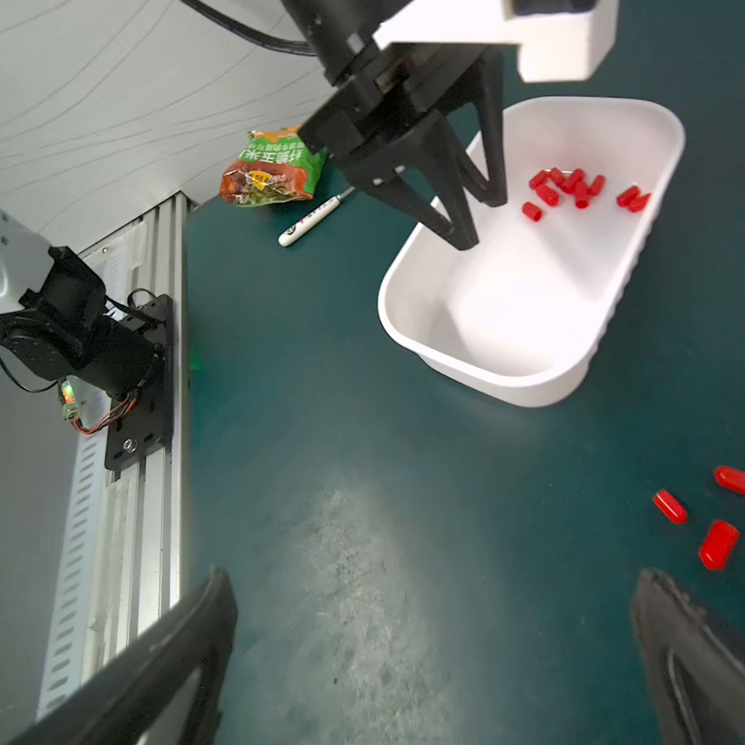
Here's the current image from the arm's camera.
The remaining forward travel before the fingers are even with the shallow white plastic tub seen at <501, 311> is 0.283 m.
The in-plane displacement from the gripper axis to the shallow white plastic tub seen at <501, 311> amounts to 0.063 m to the right and 0.037 m down.
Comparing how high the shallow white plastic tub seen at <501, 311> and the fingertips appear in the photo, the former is higher.
